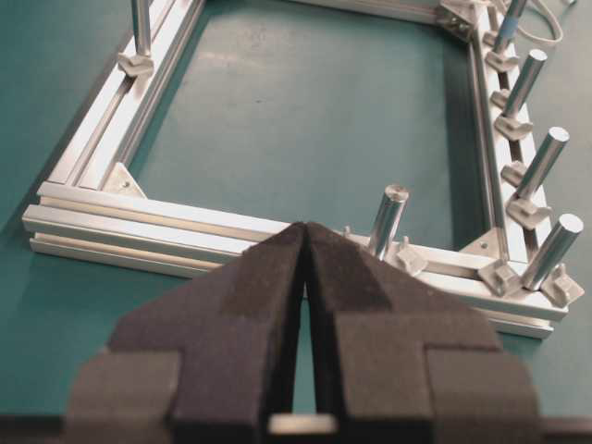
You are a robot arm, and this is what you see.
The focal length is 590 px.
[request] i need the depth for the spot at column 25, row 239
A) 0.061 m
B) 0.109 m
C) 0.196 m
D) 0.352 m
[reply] D
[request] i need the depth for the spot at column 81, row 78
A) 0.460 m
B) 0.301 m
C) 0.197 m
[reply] A
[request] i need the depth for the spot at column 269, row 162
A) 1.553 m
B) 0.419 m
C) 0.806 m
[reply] B
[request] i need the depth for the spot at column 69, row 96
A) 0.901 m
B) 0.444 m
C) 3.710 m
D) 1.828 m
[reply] B
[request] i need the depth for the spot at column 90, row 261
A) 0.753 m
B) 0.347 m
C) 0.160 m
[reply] B
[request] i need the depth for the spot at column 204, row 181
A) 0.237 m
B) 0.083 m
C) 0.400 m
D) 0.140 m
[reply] C
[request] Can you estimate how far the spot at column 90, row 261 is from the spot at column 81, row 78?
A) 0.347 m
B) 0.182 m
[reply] B
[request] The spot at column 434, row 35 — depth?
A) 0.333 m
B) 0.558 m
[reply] B
